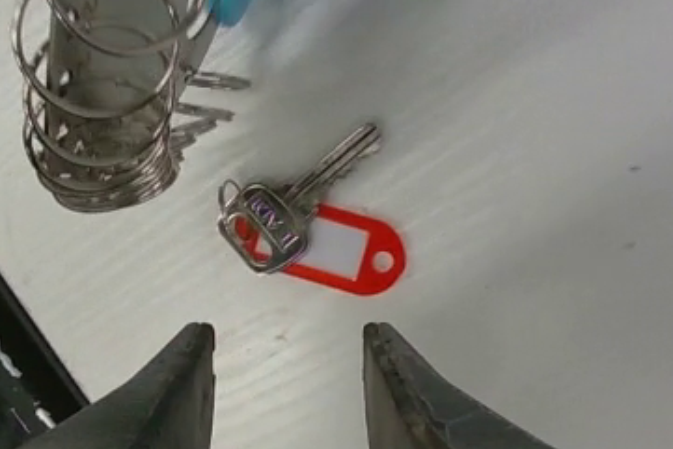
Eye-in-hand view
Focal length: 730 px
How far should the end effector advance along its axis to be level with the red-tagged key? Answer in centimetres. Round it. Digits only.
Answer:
5
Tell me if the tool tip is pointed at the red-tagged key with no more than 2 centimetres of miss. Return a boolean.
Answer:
False
